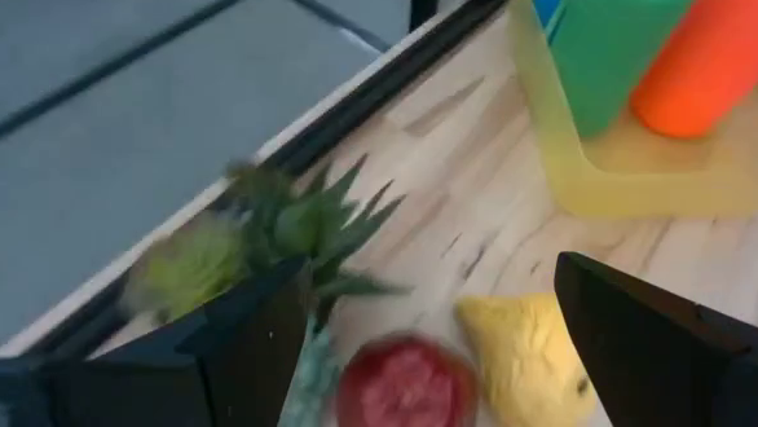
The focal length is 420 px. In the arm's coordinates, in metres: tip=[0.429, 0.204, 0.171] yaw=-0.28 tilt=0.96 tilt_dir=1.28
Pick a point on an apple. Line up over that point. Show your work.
Apple: pixel (404, 382)
Going straight down, the gripper lands at: (421, 364)
Offset right in the image ≈ -0.008 m
Offset up in the image ≈ -0.008 m
Image right, in the arm's axes = (cos(yaw), sin(yaw)) = (cos(-0.28), sin(-0.28)) = (0.961, -0.276)
Image up, in the arm's axes = (-sin(yaw), cos(yaw)) = (0.276, 0.961)
Move = offset right * image right + offset up * image up = -0.008 * (0.961, -0.276) + (-0.008) * (0.276, 0.961) = (-0.010, -0.005) m
New position = tip + move = (0.429, 0.204) + (-0.010, -0.005) = (0.419, 0.199) m
Length of the move = sqrt((-0.010)^2 + (-0.005)^2) = 0.011 m
Lined up to begin with (within 0.02 m)? 0.011 < 0.02, so yes
